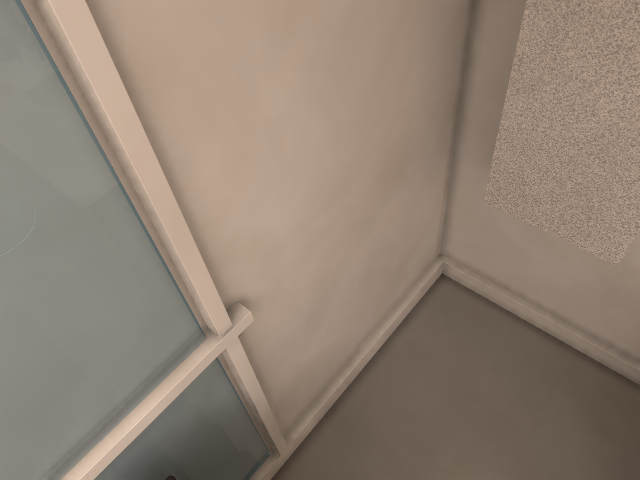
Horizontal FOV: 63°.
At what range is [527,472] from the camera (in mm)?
1817

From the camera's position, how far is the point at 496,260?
82.68 inches

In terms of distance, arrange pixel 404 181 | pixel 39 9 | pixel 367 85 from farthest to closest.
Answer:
pixel 404 181
pixel 367 85
pixel 39 9

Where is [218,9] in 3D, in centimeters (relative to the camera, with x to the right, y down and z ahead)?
(-15.5, -35.2, 79.6)

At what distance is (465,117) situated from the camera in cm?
172.6

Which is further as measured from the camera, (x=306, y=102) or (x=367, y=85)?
(x=367, y=85)

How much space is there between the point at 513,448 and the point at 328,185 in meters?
1.25

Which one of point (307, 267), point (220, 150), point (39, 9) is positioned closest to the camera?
point (39, 9)

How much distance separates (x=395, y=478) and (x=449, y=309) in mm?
738

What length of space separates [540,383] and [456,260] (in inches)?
23.41

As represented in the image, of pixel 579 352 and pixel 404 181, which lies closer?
pixel 404 181

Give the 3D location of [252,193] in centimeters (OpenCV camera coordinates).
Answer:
(-14.0, -9.6, 107.6)

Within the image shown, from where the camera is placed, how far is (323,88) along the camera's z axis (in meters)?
1.09

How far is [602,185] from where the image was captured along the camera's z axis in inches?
46.92

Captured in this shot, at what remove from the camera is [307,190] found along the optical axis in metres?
1.24

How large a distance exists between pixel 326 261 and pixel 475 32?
786 mm

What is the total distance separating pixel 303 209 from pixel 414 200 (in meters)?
0.65

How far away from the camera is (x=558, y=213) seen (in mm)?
1331

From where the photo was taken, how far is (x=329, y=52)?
105.4 cm

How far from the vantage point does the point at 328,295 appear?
161.3 centimetres

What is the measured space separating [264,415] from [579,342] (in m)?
1.28

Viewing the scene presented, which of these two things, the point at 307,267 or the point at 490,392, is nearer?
the point at 307,267

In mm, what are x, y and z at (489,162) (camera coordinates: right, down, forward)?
(581, -266, 1784)
